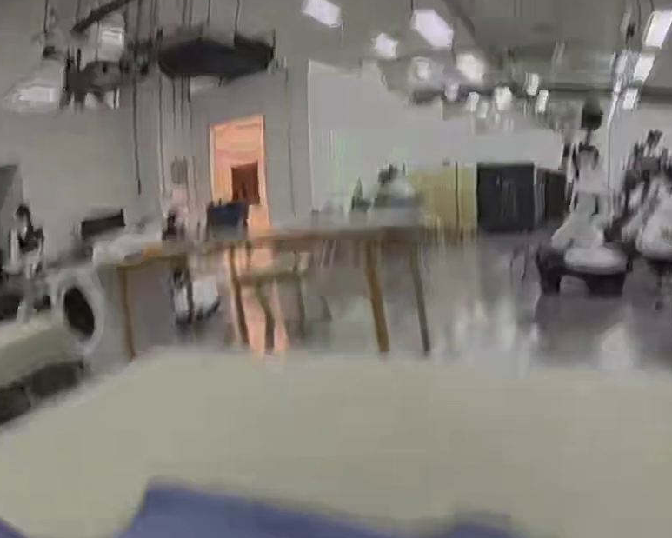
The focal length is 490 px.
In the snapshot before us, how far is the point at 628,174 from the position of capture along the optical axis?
3165mm

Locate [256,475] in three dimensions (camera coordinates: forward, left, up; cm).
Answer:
(68.3, 12.9, -28.5)

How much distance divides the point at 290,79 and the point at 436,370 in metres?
7.114

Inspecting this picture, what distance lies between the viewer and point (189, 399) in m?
1.062

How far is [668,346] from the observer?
2.145 meters

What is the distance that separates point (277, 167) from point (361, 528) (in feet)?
24.577

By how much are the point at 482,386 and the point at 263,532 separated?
0.536 meters

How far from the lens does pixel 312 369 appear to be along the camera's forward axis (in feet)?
3.723

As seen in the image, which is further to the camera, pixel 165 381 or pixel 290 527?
pixel 165 381

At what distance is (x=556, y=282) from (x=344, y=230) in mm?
2177

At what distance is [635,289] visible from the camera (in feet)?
11.496

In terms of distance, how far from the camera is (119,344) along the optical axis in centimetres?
280.0

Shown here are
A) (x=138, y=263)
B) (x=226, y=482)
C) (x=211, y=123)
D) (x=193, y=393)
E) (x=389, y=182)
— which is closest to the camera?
(x=226, y=482)

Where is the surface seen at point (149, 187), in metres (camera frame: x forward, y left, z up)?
(8.008, 3.097, 1.425)

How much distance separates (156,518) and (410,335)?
2.503 meters

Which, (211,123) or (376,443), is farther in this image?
(211,123)

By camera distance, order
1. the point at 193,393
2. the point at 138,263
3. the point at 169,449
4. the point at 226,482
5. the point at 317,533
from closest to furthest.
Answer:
the point at 317,533
the point at 226,482
the point at 169,449
the point at 193,393
the point at 138,263

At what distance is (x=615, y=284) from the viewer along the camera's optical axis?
10.722 ft

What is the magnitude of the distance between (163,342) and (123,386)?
6.218ft

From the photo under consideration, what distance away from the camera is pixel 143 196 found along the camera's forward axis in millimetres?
8079

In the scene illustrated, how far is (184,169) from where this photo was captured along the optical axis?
824.4 centimetres

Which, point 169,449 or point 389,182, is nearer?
point 169,449

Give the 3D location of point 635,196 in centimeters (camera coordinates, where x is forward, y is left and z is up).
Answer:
(418.1, -278.0, 84.4)
